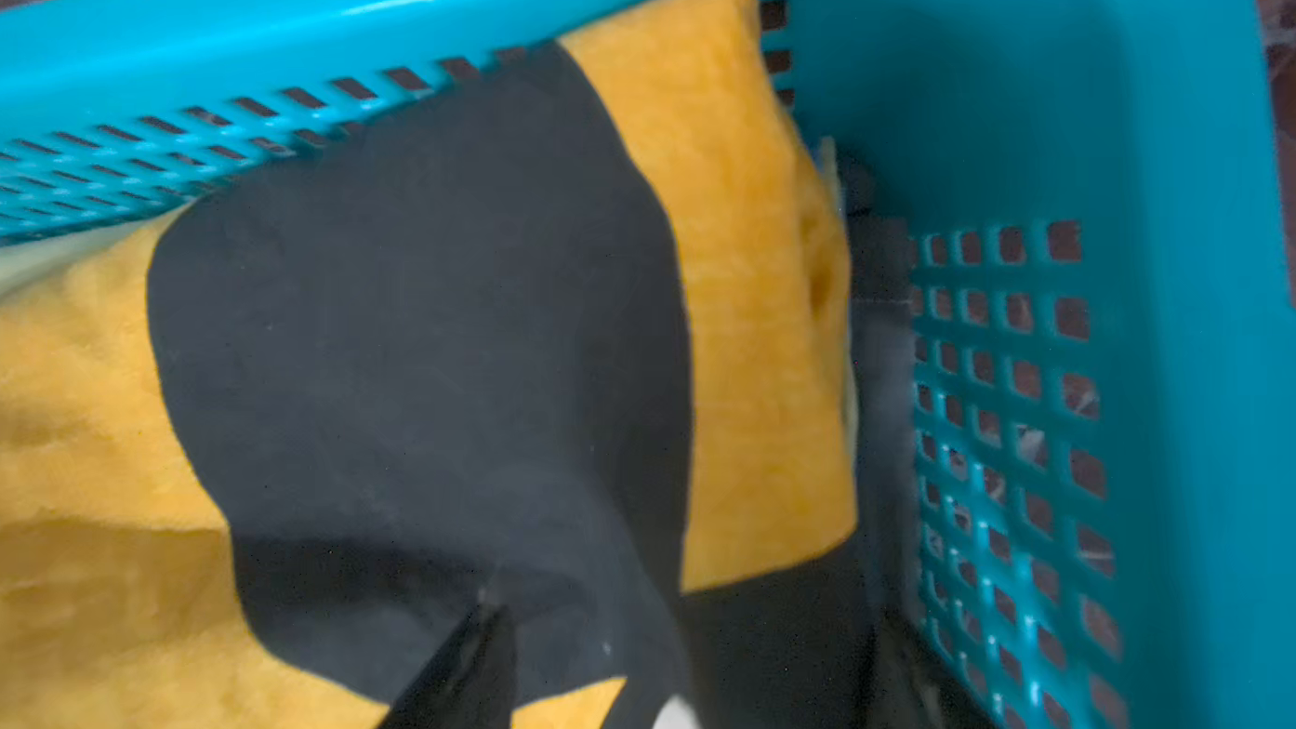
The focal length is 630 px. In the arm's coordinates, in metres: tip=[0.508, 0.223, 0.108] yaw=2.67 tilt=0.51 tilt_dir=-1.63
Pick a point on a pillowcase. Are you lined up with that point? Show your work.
Pillowcase: at (438, 289)
Where the gripper would land: (759, 451)
Error right in the image ≈ -0.051 m
Error up in the image ≈ 0.047 m
Image right, in the arm's axes = (cos(yaw), sin(yaw)) = (cos(2.67), sin(2.67)) = (-0.891, 0.454)
Image up, in the arm's axes = (-sin(yaw), cos(yaw)) = (-0.454, -0.891)
Move = error right · image right + error up · image up = -0.051 · (-0.891, 0.454) + 0.047 · (-0.454, -0.891) = (0.024, -0.065) m
Target = tip + move = (0.508, 0.223) + (0.024, -0.065) = (0.532, 0.158) m
Length of the move = √(0.024² + (-0.065)²) = 0.069 m
Lined up (within 0.02 m)? 0.069 ≥ 0.02, so no
